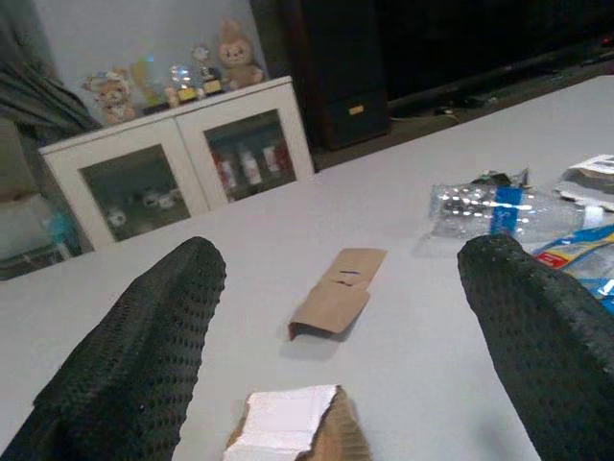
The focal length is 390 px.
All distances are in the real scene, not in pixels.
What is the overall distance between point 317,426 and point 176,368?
186 millimetres

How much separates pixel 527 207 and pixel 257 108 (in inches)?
34.37

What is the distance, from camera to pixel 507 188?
38.2 cm

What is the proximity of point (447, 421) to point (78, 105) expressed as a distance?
54.28 inches

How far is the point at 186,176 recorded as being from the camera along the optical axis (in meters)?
1.101

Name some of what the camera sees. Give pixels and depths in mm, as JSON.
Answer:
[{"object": "background cabinet", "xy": [181, 173], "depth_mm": 1094}, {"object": "crumpled brown scrap", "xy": [296, 432], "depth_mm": 231}]

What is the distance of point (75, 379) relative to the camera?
58 millimetres

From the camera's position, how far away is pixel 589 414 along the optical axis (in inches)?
2.31

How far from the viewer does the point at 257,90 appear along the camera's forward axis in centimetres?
108.7

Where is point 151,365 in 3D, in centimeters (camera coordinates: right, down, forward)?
(-2.6, 2.3, 6.5)

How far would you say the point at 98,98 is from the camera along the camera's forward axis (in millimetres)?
1170

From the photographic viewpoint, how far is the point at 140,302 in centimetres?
7.1

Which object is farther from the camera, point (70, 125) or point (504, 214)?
point (70, 125)

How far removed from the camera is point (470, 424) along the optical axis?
0.226m

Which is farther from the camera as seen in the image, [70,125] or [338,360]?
[70,125]

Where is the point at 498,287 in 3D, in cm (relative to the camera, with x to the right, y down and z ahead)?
(4.1, 1.3, 8.4)

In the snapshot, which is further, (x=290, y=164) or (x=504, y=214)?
(x=290, y=164)

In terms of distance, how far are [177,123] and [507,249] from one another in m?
1.084
